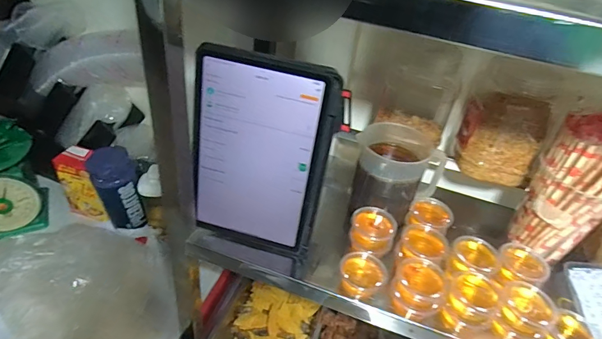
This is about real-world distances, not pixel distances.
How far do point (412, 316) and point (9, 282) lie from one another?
0.747 metres

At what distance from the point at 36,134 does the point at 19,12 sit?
31.8 centimetres

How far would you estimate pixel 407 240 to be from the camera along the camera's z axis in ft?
1.722

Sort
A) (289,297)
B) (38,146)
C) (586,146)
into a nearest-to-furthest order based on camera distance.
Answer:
(586,146)
(289,297)
(38,146)

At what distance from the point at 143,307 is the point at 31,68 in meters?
0.575

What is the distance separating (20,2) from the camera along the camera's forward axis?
83.6cm

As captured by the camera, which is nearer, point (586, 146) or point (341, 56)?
point (586, 146)

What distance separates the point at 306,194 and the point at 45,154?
87.1cm

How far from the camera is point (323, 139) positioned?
18.21 inches

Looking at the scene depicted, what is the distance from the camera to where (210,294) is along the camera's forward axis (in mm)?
842

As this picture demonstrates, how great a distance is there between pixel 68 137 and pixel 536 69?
40.26 inches

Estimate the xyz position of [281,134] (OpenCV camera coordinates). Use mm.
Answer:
(-24, -43, 469)

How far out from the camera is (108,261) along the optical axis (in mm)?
723

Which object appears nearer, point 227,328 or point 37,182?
point 227,328

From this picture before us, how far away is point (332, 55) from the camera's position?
62.3 cm

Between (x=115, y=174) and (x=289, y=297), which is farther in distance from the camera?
(x=289, y=297)

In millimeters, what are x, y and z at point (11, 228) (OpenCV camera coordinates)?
(-679, 137, 905)

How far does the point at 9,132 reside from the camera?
0.871 metres

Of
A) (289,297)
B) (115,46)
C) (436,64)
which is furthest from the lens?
(289,297)

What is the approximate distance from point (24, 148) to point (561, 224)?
1.039 meters

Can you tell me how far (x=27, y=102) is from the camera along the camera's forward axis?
0.924 meters

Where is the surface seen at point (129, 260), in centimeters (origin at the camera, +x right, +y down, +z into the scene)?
(-34.7, 18.4, 77.9)

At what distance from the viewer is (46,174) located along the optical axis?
41.74 inches
